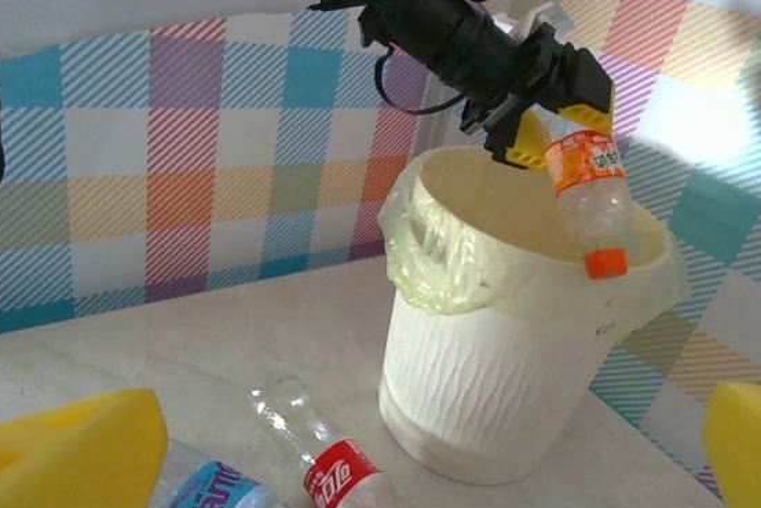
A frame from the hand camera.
Suppose the frame were flipped horizontally; would the orange label at x=582, y=157 then be rightward of the blue label at x=205, y=499?
no
In pixel coordinates with the origin at the top-left and y increasing downward, which has the larger y value: the blue label at x=205, y=499 or the orange label at x=582, y=157?
the blue label
To put the blue label at x=205, y=499 dead centre, is aiming the camera a bit more to the left the correct fix?
yes
On a round trip from its current spot to the orange label at x=582, y=157 and back, does the gripper's return leg head left in the camera view?
yes
